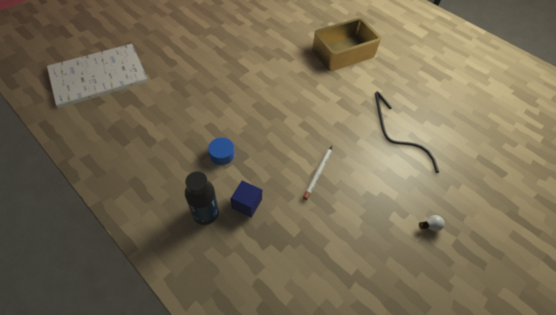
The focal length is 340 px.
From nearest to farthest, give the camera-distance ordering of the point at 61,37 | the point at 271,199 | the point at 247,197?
1. the point at 247,197
2. the point at 271,199
3. the point at 61,37

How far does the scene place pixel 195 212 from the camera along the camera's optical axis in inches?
20.20

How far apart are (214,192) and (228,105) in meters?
0.247

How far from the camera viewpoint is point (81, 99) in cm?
67.7

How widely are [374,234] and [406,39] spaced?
527 millimetres

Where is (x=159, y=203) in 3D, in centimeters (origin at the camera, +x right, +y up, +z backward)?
(-19.6, -7.6, -56.9)

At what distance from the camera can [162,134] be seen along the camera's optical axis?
2.121 feet

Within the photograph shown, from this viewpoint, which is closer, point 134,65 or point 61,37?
point 134,65

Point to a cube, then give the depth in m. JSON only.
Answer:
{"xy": [246, 199], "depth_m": 0.539}

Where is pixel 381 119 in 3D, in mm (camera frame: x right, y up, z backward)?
(208, 75, -686)

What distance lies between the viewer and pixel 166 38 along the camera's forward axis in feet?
2.618

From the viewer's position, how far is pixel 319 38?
0.751 metres

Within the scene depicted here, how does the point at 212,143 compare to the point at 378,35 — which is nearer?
the point at 212,143

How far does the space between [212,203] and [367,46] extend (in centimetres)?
49.5

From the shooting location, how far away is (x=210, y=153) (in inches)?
23.62

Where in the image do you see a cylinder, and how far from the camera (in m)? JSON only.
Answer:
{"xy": [221, 151], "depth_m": 0.603}

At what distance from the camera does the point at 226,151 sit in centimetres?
60.4

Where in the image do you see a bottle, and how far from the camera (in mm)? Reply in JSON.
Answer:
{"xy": [201, 198], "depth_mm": 485}

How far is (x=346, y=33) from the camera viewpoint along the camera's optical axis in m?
0.812

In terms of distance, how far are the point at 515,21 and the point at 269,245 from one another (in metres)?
2.528
